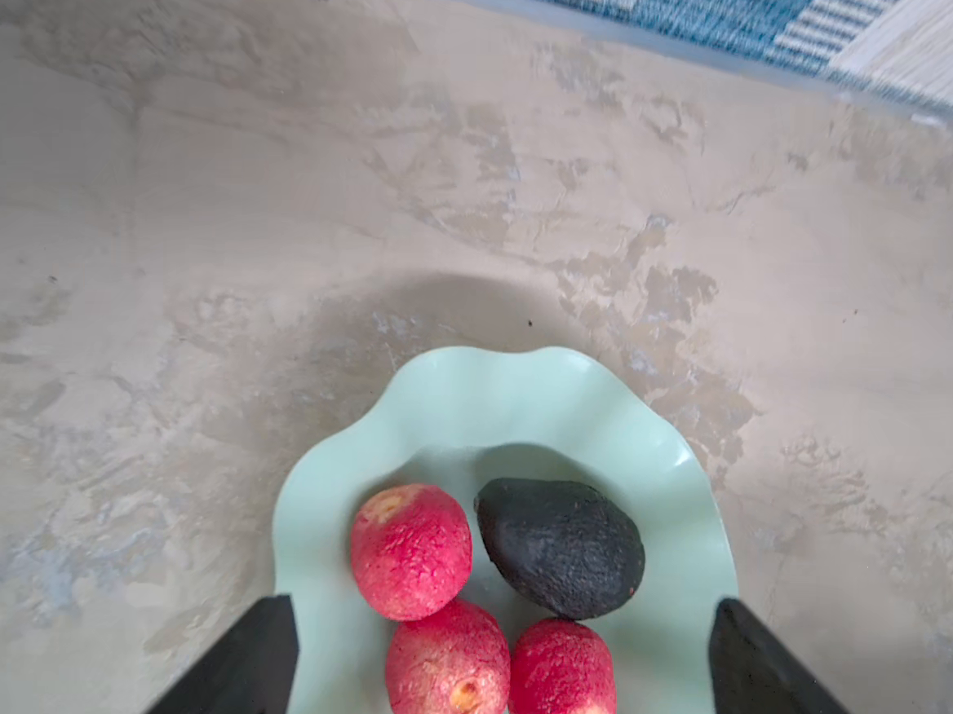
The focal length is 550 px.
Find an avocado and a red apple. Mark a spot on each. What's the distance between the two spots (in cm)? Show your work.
Avocado: pixel (564, 547), depth ~ 26.2 cm
Red apple: pixel (411, 544), depth ~ 24.0 cm
Difference in the image plane ~ 7.0 cm
Depth difference = 26.2 - 24.0 = 2.2 cm
Straight-line distance = sqrt(difference in the image plane**2 + depth difference**2) = sqrt(7.0**2 + 2.2**2) = 7.3 cm
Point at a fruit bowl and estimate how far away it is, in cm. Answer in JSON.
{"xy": [476, 414], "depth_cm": 28.5}
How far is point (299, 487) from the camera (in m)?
0.231
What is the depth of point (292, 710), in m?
0.214
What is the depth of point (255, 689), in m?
0.085
